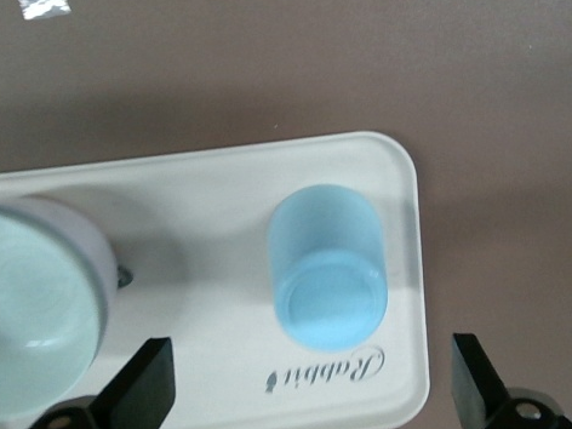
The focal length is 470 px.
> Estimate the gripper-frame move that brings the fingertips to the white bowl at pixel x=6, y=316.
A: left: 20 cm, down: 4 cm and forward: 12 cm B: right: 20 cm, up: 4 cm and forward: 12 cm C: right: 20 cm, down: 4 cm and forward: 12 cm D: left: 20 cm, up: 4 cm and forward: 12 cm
A: left: 20 cm, down: 4 cm and forward: 12 cm
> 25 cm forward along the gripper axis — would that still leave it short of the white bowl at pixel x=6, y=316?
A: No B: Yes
A: No
